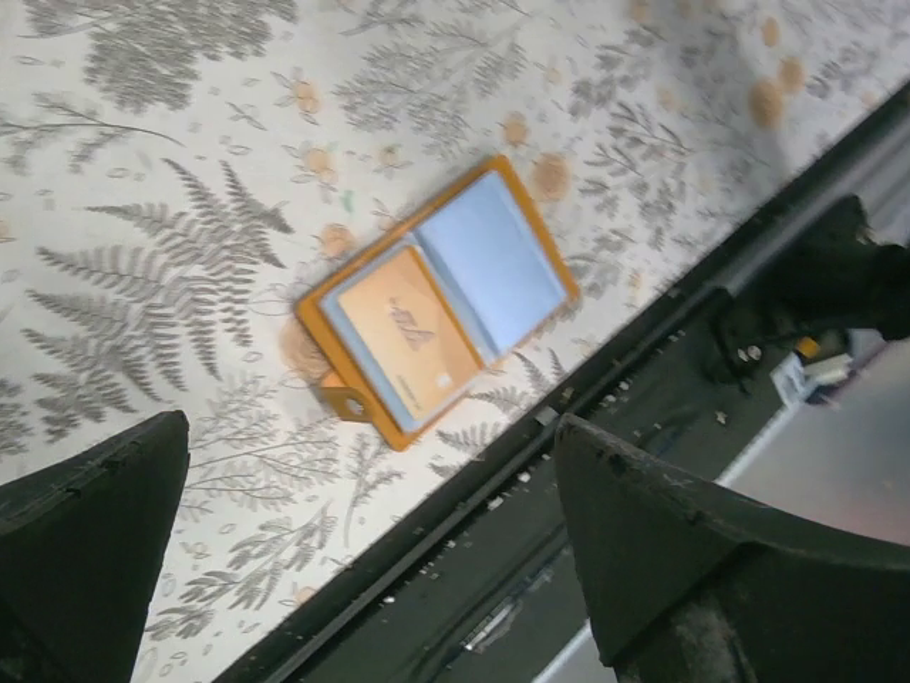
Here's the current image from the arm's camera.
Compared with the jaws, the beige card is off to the right.
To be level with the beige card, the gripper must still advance 0.151 m.
